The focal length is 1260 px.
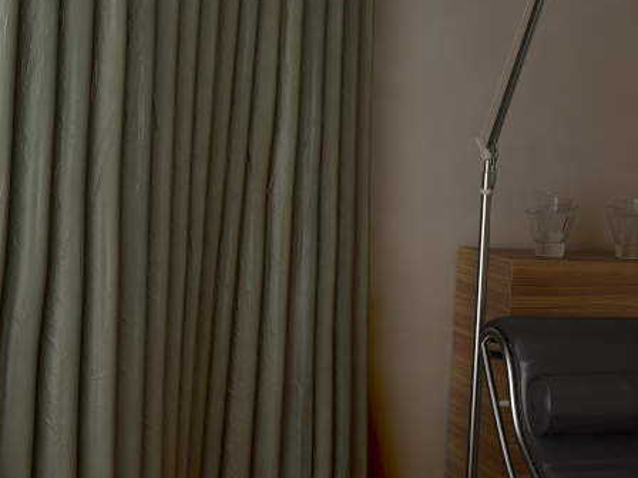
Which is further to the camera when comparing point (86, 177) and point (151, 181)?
point (151, 181)

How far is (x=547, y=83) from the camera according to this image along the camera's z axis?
3943mm

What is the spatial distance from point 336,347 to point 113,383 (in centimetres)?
101

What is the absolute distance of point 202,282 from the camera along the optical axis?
9.90ft

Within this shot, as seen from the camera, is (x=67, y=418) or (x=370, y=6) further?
(x=370, y=6)

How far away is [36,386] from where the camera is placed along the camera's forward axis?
2.52 m

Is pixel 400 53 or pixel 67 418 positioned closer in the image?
pixel 67 418

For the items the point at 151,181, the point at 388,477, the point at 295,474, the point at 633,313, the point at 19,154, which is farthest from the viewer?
the point at 388,477

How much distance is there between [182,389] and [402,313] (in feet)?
3.62

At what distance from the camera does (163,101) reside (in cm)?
273

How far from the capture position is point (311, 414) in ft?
11.1

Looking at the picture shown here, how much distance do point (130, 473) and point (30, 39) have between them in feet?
3.07

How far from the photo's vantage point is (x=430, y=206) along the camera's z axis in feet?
12.7

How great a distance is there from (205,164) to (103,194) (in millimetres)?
404

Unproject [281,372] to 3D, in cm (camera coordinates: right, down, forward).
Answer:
(-10, 34, 328)

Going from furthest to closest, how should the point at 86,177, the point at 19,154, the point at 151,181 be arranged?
1. the point at 151,181
2. the point at 86,177
3. the point at 19,154

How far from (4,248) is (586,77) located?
2.23 metres

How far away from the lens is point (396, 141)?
3827 millimetres

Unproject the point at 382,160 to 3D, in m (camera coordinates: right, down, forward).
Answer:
(0.19, -0.24, 3.82)

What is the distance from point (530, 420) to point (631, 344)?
0.35 meters

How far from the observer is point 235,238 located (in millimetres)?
3108

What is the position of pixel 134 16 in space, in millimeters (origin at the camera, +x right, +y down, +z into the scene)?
(-384, -465, 2625)

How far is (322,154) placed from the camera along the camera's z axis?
3390 millimetres
